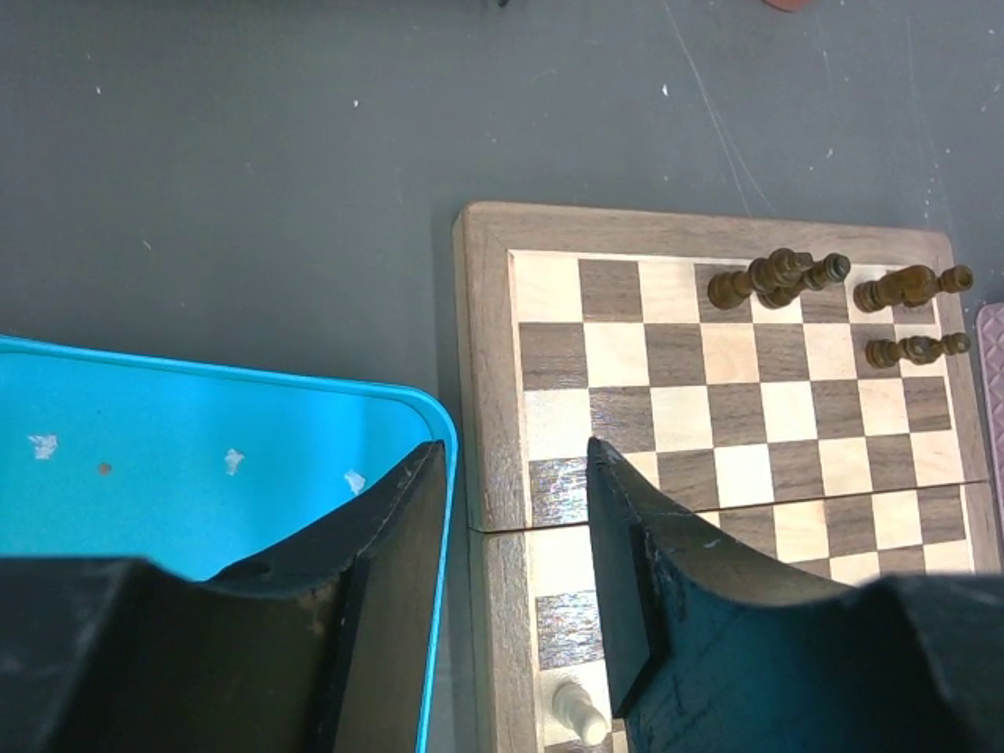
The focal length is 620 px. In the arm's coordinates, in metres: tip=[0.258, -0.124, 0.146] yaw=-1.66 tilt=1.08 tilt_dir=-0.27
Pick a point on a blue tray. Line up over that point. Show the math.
Blue tray: at (179, 463)
Spot straight below the gripper: (426, 471)
Offset right in the picture: about -0.099 m
Offset up in the picture: about 0.002 m
Picture right, in the arm's axes = (cos(yaw), sin(yaw)) = (cos(-1.66), sin(-1.66)) = (-0.089, -0.996)
Picture up, in the arm's axes = (-sin(yaw), cos(yaw)) = (0.996, -0.089)
Move = offset right * picture right + offset up * picture up = -0.099 * (-0.089, -0.996) + 0.002 * (0.996, -0.089) = (0.011, 0.098) m
New position = tip + move = (0.258, -0.124) + (0.011, 0.098) = (0.269, -0.026) m
Distance to move = sqrt(0.011^2 + 0.098^2) = 0.099 m
Lined up before moving (within 0.02 m)? 0.099 >= 0.02, so no
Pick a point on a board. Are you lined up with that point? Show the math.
Board: at (838, 463)
Spot straight below the gripper: (426, 471)
Offset right in the picture: about 0.204 m
Offset up in the picture: about 0.005 m
Picture right, in the arm's axes = (cos(yaw), sin(yaw)) = (cos(-1.66), sin(-1.66)) = (-0.089, -0.996)
Picture up, in the arm's axes = (-sin(yaw), cos(yaw)) = (0.996, -0.089)
Move = offset right * picture right + offset up * picture up = 0.204 * (-0.089, -0.996) + 0.005 * (0.996, -0.089) = (-0.013, -0.204) m
New position = tip + move = (0.258, -0.124) + (-0.013, -0.204) = (0.245, -0.328) m
Distance to move = sqrt((-0.013)^2 + (-0.204)^2) = 0.204 m
Lined up (within 0.02 m)? 0.204 >= 0.02, so no
